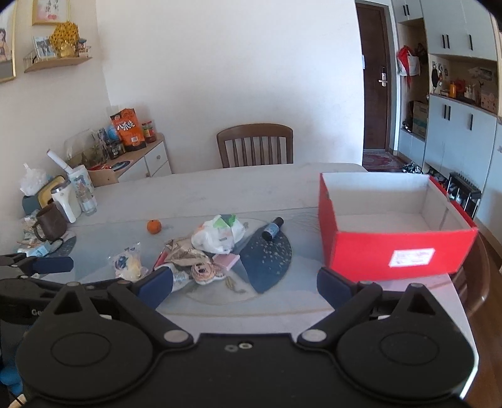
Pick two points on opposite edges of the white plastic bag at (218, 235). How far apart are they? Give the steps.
Real span ≈ 7.3 cm
Endpoints: (206, 221), (231, 251)
Span in pixels = sqrt((231 - 206)^2 + (251 - 221)^2) = 39 px
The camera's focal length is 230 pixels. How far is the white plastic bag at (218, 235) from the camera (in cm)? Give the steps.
Depth = focal length * real span / span in pixels = 230 * 7.3 / 39 = 43.1 cm
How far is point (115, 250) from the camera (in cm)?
51.4
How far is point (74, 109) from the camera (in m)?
0.934
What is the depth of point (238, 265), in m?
0.433
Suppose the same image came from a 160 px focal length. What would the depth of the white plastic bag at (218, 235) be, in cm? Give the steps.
Depth = focal length * real span / span in pixels = 160 * 7.3 / 39 = 29.9 cm
